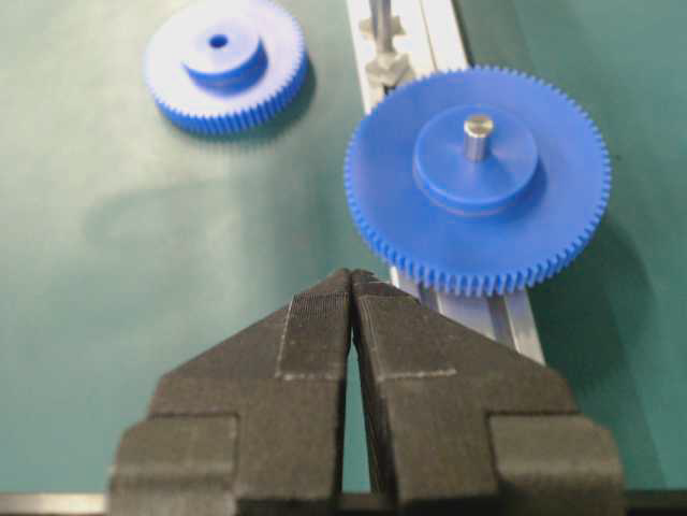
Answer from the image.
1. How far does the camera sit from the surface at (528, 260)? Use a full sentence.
The camera is separated from the surface at (528, 260) by 27.4 centimetres.
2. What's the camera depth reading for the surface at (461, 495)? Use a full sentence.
The estimated depth of the surface at (461, 495) from the camera is 7.8 centimetres.
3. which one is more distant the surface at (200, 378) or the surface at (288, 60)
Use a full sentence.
Depth comparison of the surface at (200, 378) and the surface at (288, 60): the farther is the surface at (288, 60).
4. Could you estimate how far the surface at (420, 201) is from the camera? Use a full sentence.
The surface at (420, 201) has a depth from the camera of 29.0 centimetres.
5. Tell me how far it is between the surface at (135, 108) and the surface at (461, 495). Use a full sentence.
The surface at (135, 108) and the surface at (461, 495) are 38.2 centimetres apart.
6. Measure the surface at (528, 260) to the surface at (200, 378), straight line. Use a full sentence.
The surface at (528, 260) and the surface at (200, 378) are 20.3 centimetres apart.
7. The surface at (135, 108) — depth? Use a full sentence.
The distance between the lens and the surface at (135, 108) is 41.4 centimetres.
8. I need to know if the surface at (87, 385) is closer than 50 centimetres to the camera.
Yep.
